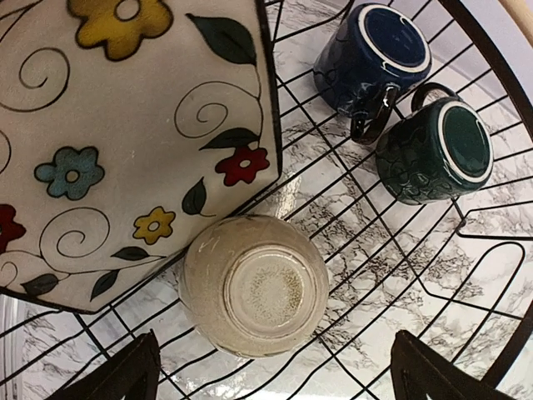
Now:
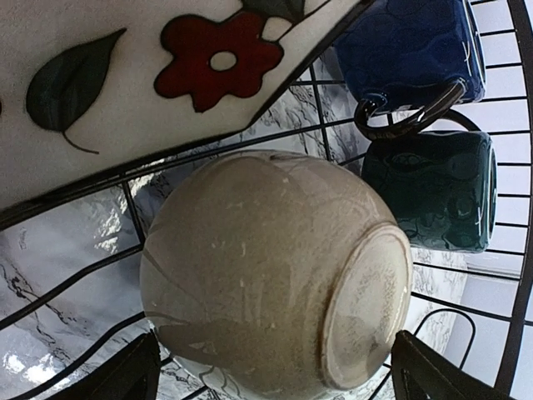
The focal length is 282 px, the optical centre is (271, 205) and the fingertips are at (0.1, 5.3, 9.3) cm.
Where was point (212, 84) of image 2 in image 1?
[248, 172]
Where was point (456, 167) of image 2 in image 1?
[415, 140]
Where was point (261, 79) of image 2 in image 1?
[266, 159]
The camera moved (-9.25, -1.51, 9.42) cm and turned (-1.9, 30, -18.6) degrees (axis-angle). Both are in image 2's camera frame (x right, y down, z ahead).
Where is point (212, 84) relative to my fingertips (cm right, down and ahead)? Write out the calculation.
Match in image 1: (248, 172)
Lens distortion: significant, but it mostly cancels in the depth
With the camera's turn undone = (248, 172) rotated by (1.9, -30, 18.6) degrees = (96, 121)
Shift in x = 96 − 212 = -116 px
Pixels from centre = 96 − 271 = -175 px
Depth = (focal length × move right − pixels from centre × move ahead) ÷ shift = (282 × (-9.25) − (-175) × 9.42) ÷ (-116) = (-2608.5 − (-1648.5)) ÷ (-116) = -960 ÷ (-116) = 8.3 cm
Right of the camera ≈ -1.9 cm
Down from the camera ≈ -3.9 cm
From the fingertips = (right, down, depth) − fingertips = (-1.9, -3.9, 8.3) − (0.1, 5.3, 9.3) = (-2.0, -9.2, -1.0) cm
If I closed now, would that point be between the fingertips? no
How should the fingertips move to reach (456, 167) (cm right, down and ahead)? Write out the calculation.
Match in image 1: (415, 140)
Lens distortion: significant, but it mostly cancels in the depth
With the camera's turn undone = (415, 140) rotated by (1.9, -30, 18.6) degrees = (272, 160)
Shift in x = 272 − 456 = -184 px
Pixels from centre = 272 − 271 = 1 px
Depth = (focal length × move right − pixels from centre × move ahead) ÷ shift = (282 × (-9.25) − 1 × 9.42) ÷ (-184) = (-2608.5 − 9.42) ÷ (-184) = -2617.92 ÷ (-184) = 14.2 cm
Right of the camera ≈ 11.0 cm
Down from the camera ≈ -2.3 cm
From the fingertips = (right, down, depth) − fingertips = (11.0, -2.3, 14.2) − (0.1, 5.3, 9.3) = (10.9, -7.6, 4.9) cm
If I closed now, would that point be between the fingertips? no
